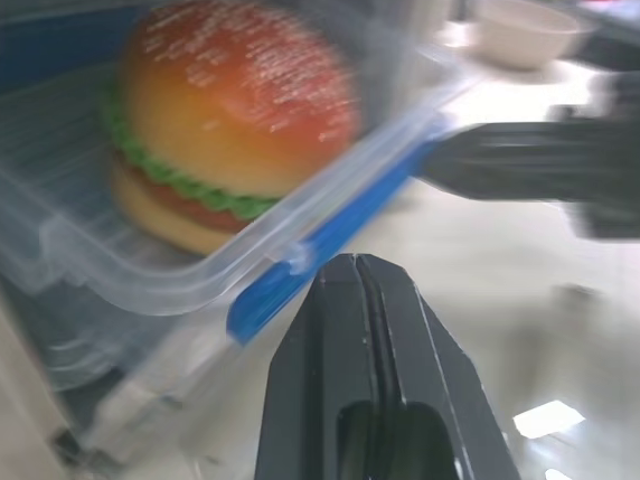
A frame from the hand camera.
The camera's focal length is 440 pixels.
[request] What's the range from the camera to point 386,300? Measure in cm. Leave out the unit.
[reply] 7.4
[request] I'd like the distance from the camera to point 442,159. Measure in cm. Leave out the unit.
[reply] 18.8
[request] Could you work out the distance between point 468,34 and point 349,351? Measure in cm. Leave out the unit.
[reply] 56.6
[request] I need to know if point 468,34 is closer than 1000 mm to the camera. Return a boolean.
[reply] true
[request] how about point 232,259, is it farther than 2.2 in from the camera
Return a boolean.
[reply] true
